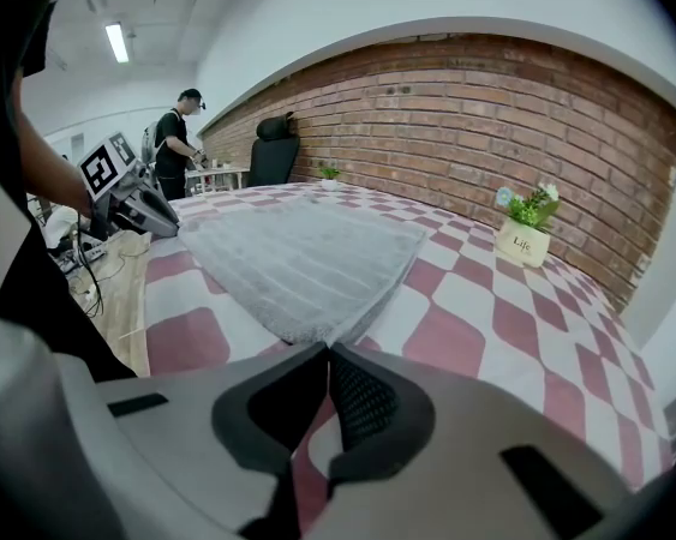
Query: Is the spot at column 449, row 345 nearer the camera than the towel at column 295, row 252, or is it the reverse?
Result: the spot at column 449, row 345
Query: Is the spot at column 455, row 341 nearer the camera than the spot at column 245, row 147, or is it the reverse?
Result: the spot at column 455, row 341
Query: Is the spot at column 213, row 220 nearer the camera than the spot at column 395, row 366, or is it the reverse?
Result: the spot at column 395, row 366
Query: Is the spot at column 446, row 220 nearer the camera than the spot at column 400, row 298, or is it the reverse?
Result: the spot at column 400, row 298
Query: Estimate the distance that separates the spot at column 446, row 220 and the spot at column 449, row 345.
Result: approx. 0.469 m
